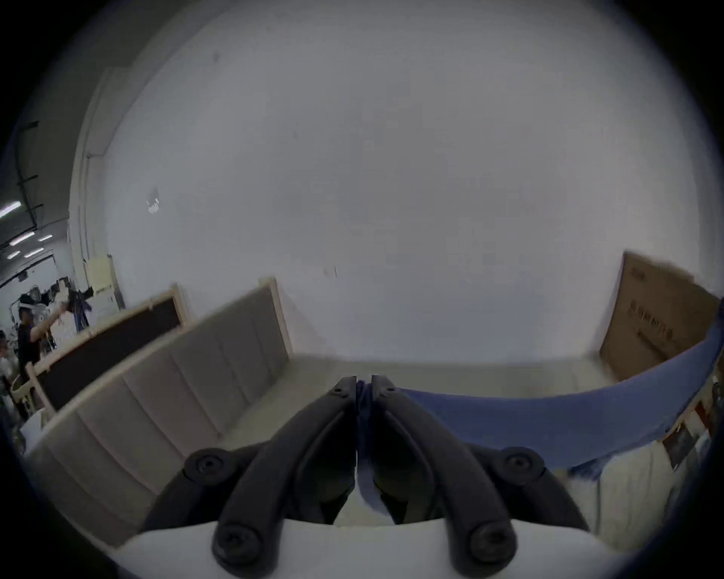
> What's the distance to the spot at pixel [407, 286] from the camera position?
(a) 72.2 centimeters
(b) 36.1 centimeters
a
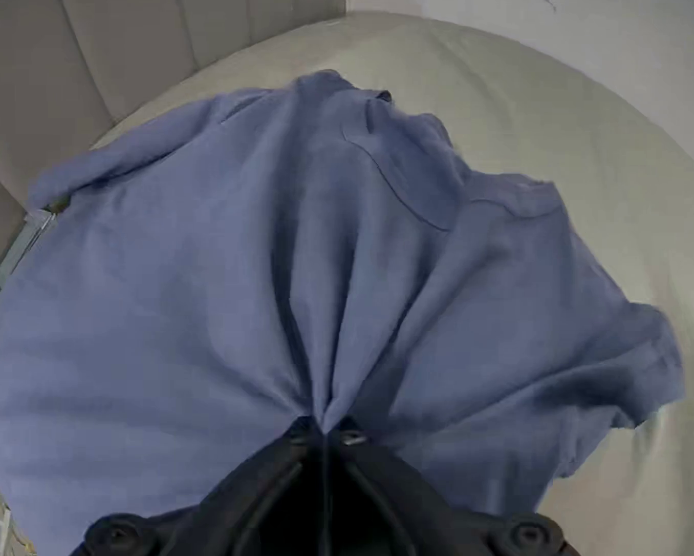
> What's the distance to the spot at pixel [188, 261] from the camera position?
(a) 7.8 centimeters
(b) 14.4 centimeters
b
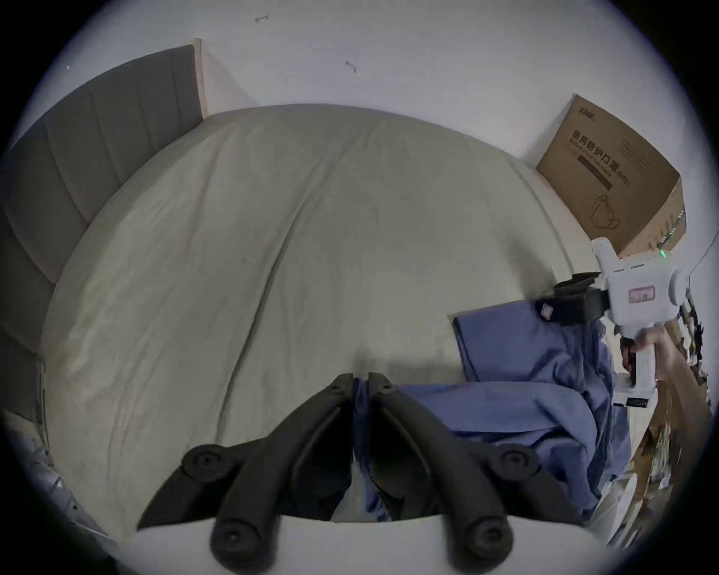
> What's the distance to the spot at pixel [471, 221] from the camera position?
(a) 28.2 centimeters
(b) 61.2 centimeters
a
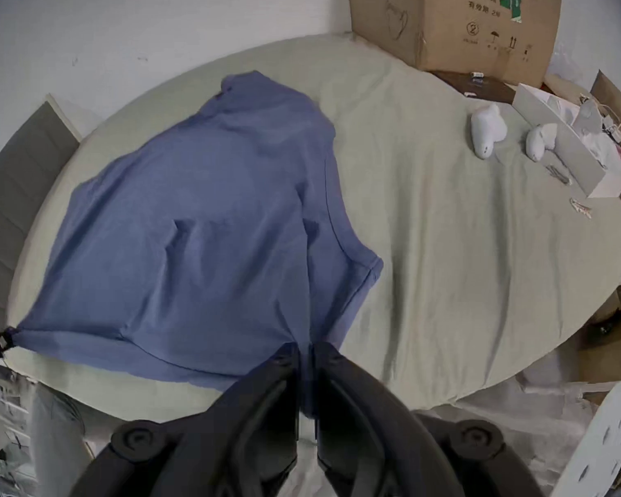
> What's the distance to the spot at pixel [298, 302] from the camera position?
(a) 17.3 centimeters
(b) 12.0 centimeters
a
